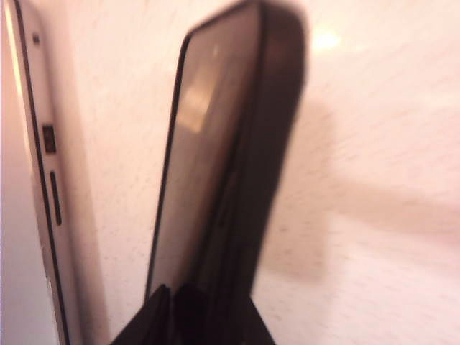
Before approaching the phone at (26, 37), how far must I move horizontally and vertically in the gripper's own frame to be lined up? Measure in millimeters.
left: 84 mm and up: 57 mm

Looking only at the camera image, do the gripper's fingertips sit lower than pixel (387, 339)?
no

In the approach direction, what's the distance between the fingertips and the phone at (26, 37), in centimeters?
8.9 cm

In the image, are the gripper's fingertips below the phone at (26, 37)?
yes

